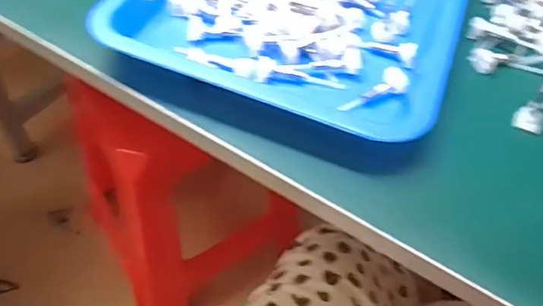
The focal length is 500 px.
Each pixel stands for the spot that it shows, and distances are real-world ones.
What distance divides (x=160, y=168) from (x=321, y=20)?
375mm

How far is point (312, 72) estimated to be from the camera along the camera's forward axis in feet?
1.24

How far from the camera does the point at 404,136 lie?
1.049ft

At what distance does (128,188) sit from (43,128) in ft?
2.21

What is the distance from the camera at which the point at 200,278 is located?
0.94 metres

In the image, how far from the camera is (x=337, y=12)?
40.9 centimetres

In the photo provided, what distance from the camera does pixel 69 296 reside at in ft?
3.63

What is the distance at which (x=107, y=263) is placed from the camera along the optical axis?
3.700 feet

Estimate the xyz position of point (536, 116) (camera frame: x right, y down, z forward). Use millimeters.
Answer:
(195, -28, 362)

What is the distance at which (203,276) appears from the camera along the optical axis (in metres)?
0.94

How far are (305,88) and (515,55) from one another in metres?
0.18

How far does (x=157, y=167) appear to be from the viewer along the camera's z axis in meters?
0.69

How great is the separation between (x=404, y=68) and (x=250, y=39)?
0.411 feet

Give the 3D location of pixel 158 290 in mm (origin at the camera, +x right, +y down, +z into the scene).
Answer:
(-194, 233, 900)

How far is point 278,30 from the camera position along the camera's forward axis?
390 mm

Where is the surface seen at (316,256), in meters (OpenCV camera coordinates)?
(0.051, 0.115, 0.580)

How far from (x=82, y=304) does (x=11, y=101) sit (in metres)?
0.48

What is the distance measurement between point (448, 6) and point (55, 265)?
3.342ft
